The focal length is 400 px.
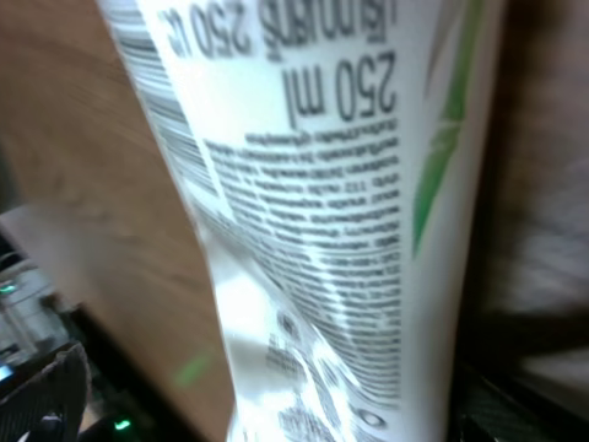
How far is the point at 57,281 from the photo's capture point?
1.350ft

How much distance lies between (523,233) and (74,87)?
17.1 centimetres

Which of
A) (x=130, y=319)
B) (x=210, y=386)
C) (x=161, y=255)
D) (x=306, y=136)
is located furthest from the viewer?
(x=130, y=319)

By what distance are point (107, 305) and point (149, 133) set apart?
8.48 inches

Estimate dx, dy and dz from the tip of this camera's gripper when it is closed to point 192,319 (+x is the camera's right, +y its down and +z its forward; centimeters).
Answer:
(-4.3, 1.5, 10.2)

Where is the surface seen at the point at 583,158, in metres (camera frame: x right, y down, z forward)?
(0.042, -0.009, 0.062)

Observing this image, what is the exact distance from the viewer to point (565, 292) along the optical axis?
0.073 metres

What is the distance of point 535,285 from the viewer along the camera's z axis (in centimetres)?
7.6

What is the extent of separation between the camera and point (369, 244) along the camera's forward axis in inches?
2.53

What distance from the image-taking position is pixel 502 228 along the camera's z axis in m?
0.075

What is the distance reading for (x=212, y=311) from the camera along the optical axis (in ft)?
0.576

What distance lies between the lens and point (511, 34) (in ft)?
0.198

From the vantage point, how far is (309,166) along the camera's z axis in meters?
0.058

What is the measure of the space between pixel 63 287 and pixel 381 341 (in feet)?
1.364

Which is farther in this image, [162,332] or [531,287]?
[162,332]

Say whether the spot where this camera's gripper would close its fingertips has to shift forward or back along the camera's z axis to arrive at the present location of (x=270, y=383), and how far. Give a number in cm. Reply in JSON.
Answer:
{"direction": "forward", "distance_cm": 4.6}

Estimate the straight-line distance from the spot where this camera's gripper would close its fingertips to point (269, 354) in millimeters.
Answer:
42

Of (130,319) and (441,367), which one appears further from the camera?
(130,319)

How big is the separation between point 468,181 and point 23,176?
33.3cm

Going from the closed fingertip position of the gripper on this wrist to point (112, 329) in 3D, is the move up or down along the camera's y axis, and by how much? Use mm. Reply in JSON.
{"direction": "down", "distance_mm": 61}

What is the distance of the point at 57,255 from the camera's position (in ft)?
1.137

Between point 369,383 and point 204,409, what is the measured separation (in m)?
0.213

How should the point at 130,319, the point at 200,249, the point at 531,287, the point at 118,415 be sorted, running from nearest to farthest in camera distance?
1. the point at 531,287
2. the point at 200,249
3. the point at 130,319
4. the point at 118,415

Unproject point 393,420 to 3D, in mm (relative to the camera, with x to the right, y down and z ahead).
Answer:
(21, 43, 87)

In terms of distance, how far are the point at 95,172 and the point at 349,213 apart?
6.73 inches

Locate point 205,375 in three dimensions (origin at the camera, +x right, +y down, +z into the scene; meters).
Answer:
(-0.051, 0.088, 0.224)

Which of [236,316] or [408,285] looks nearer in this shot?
[408,285]
